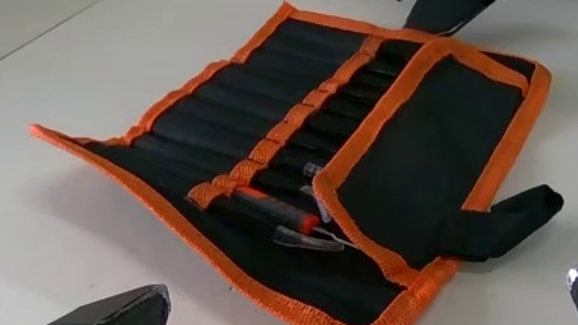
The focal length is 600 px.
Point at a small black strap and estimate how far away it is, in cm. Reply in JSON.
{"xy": [472, 235], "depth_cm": 21.4}
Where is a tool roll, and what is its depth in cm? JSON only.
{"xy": [332, 162], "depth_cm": 24.8}
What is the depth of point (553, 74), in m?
0.295
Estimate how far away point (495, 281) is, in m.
0.205
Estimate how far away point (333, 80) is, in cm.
30.1
